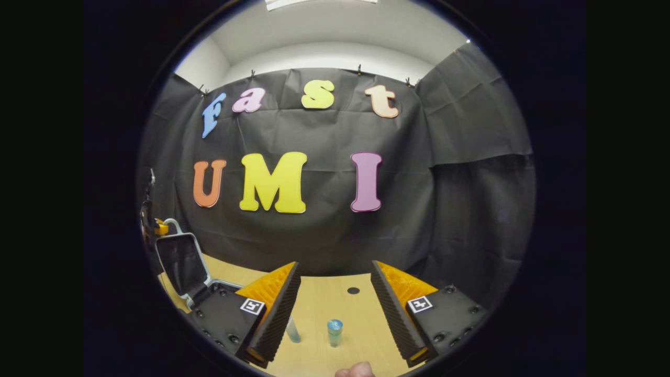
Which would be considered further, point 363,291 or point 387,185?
point 387,185

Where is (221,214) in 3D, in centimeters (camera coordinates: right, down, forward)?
(-61.4, 13.9, 72.2)

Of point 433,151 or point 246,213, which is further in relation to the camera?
point 433,151

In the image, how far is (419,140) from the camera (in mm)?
856

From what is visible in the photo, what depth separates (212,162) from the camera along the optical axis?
2.429 feet

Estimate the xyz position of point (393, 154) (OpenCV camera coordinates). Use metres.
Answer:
(0.297, -0.215, 0.796)

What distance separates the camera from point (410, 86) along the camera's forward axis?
92.6cm

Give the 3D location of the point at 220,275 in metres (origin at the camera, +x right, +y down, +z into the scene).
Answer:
(-0.585, 0.477, 0.568)

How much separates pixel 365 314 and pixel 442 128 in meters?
1.123

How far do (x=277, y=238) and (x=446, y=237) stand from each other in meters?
0.895

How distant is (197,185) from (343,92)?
1069 millimetres

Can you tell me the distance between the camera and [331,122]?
2.585ft

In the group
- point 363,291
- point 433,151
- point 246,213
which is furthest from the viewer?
point 433,151

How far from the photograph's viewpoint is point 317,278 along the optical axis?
0.703 meters

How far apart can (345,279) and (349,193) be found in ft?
1.571

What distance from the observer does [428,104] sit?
2.771ft

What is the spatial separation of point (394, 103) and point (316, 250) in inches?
41.30

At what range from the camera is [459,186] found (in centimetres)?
69.8

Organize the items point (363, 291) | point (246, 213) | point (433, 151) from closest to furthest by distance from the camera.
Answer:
1. point (363, 291)
2. point (246, 213)
3. point (433, 151)

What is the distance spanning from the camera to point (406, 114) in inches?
33.04

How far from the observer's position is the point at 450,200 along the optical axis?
2.454 feet

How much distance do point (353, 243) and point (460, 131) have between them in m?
0.891

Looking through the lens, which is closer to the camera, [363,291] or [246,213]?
[363,291]
